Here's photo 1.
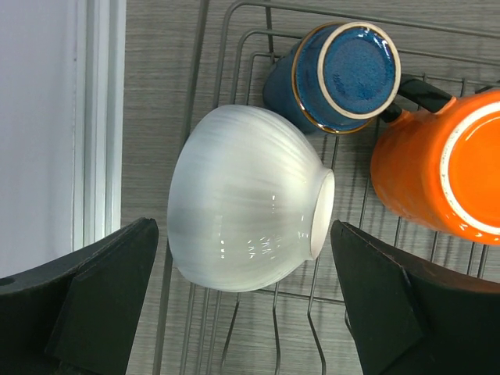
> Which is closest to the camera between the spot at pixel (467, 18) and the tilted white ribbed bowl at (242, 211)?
The tilted white ribbed bowl at (242, 211)
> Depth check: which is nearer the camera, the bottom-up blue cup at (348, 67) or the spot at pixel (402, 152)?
The bottom-up blue cup at (348, 67)
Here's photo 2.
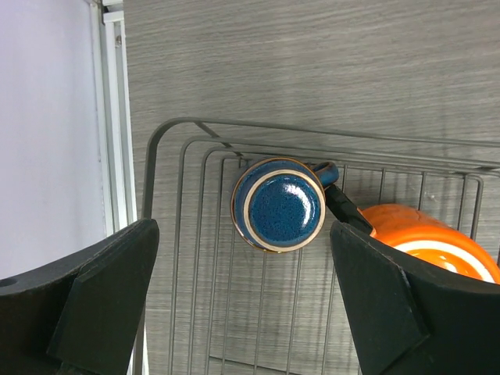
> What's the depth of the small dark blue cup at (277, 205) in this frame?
18.2cm
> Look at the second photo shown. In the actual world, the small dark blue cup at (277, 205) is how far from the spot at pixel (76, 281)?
12.2cm
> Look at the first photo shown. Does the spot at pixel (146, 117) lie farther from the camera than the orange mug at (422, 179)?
Yep
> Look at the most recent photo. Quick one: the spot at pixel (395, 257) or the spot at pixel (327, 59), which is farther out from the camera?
The spot at pixel (327, 59)
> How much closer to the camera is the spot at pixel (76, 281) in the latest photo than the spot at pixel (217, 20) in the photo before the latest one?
18.3cm
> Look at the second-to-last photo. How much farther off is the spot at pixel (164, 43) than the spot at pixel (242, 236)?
11.5cm
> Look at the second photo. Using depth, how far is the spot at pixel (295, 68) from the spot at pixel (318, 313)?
22.7cm
